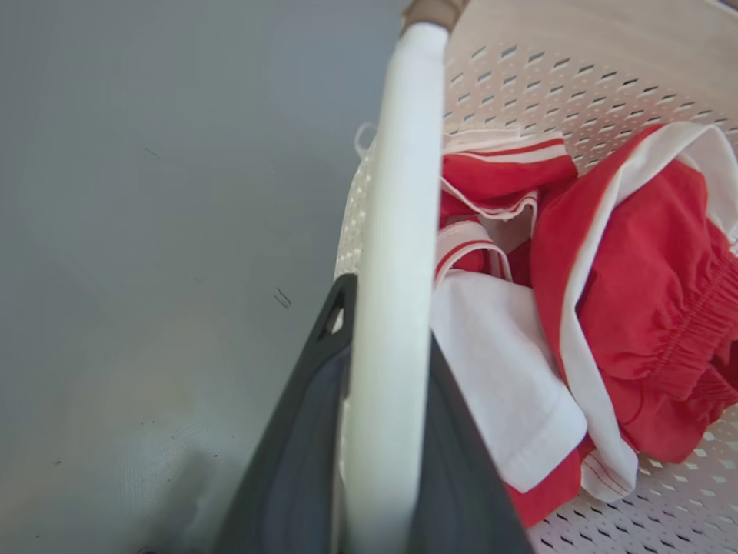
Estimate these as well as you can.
distance camera the point at (542, 419)
The point at (542, 419) sits 14.0 centimetres from the camera.

Give me the range from the camera to the point at (591, 465).
The range from the camera to the point at (591, 465) is 18.3 centimetres.

Check whether the distance from the camera to the point at (656, 344) is below 7.5 centimetres. Write 1 for yes and 0 for no.
0

I need to know: is the point at (482, 289) over 8 centimetres from the camera? Write 1 for yes and 0 for no.
1

How far does the camera sit from the point at (685, 283)?
The point at (685, 283) has a depth from the camera of 14.9 centimetres.

